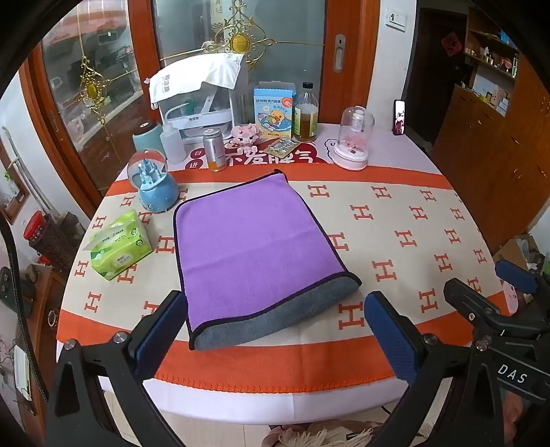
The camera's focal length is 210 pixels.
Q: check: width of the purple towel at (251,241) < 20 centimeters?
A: no
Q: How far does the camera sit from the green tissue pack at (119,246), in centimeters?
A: 33.3
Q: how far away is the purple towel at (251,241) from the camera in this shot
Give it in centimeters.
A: 40.7
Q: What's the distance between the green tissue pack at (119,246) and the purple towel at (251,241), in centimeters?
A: 27.0
